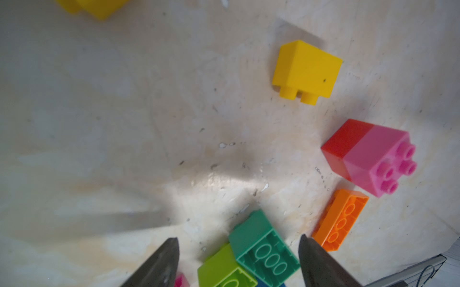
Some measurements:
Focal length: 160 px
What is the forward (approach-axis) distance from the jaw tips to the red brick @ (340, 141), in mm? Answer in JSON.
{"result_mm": 46}
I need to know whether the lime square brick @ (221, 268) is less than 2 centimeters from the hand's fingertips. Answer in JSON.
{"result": false}
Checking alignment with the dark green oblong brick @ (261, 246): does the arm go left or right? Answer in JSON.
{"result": "right"}
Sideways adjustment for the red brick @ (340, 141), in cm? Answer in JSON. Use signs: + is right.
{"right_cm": 7.6}
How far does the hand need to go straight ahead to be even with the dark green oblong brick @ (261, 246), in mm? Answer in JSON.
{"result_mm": 8}
